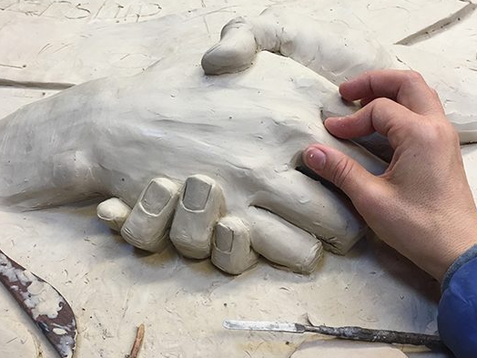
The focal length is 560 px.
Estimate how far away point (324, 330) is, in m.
0.321
